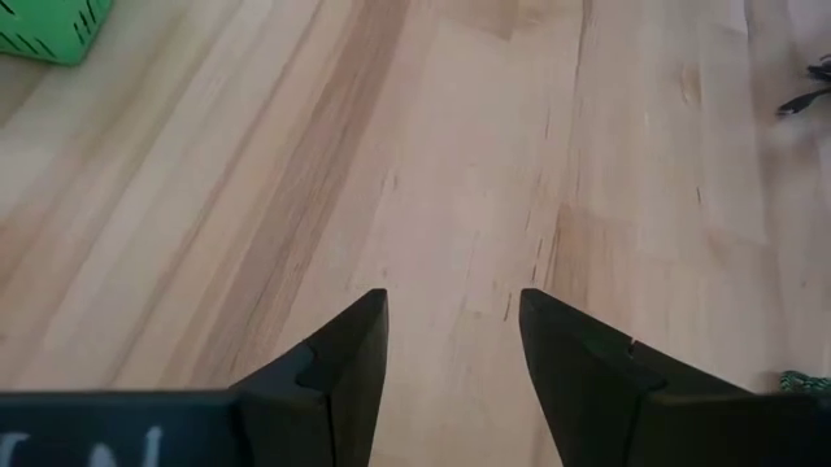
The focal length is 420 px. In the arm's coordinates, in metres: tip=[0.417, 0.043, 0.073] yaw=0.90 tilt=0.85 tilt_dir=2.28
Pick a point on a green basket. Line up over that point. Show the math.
Green basket: pixel (49, 27)
Spot straight below the gripper: (408, 363)
Gap right in the image ≈ -0.153 m
Gap up in the image ≈ 0.116 m
Image right, in the arm's axes = (cos(yaw), sin(yaw)) = (cos(0.90), sin(0.90)) = (0.622, 0.783)
Image up, in the arm's axes = (-sin(yaw), cos(yaw)) = (-0.783, 0.622)
Move = gap right × image right + gap up × image up = -0.153 × (0.622, 0.783) + 0.116 × (-0.783, 0.622) = (-0.186, -0.048) m
Target = tip + move = (0.417, 0.043) + (-0.186, -0.048) = (0.231, -0.005) m
Length of the move = √((-0.186)² + (-0.048)²) = 0.192 m
Lined up already (within 0.02 m)? 0.192 ≥ 0.02, so no
